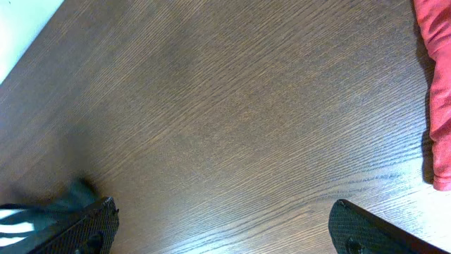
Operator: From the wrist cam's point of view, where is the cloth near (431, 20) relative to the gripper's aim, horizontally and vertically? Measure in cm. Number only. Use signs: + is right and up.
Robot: (+18.1, +7.3)
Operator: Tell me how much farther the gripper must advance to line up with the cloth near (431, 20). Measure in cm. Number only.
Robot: 14.9
